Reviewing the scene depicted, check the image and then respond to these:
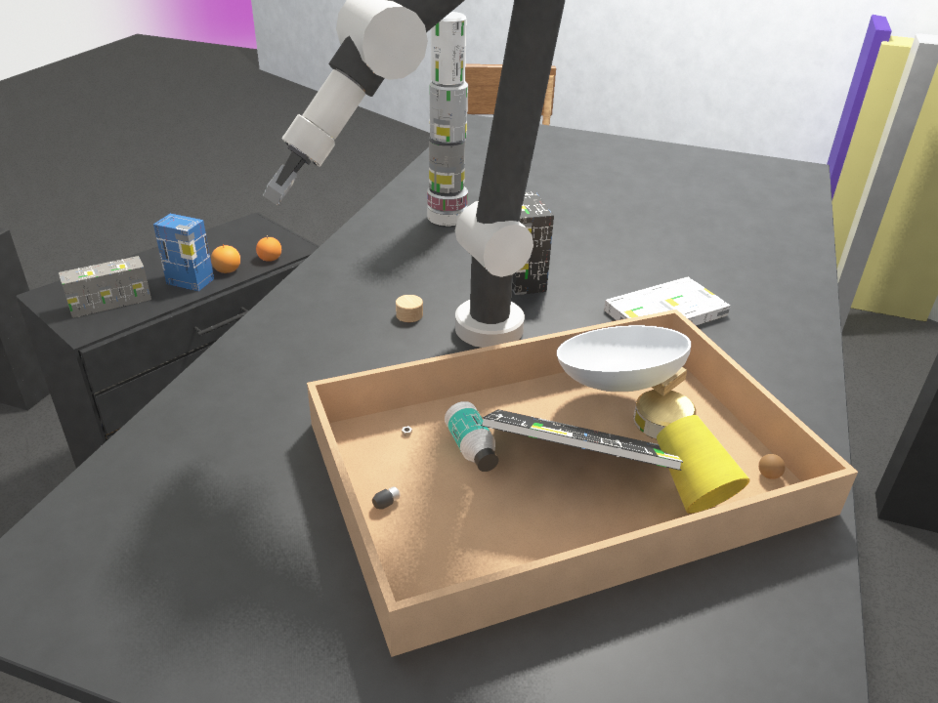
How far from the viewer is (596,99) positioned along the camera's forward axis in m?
3.78

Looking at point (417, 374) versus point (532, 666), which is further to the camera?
point (417, 374)

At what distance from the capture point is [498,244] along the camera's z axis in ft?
3.94

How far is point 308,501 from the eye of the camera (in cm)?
101.6

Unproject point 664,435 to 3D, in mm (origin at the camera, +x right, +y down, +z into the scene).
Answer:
(249, 107, 1009)

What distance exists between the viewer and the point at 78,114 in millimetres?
4768

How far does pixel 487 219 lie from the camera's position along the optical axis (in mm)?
1205

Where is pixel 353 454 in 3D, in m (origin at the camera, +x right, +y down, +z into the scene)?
(-0.158, 0.141, 1.086)

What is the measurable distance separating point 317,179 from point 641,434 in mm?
3271

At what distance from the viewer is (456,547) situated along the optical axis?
957mm

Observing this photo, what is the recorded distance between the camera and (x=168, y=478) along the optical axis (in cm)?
104.2

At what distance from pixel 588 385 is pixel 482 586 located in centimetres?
36.0

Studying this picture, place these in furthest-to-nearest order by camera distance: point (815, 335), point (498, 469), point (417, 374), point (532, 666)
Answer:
point (815, 335) → point (417, 374) → point (498, 469) → point (532, 666)

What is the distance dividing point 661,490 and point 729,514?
0.427 ft

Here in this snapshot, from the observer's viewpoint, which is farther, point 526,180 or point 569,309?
point 569,309

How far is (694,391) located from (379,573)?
2.014 feet

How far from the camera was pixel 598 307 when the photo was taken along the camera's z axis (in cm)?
142.4
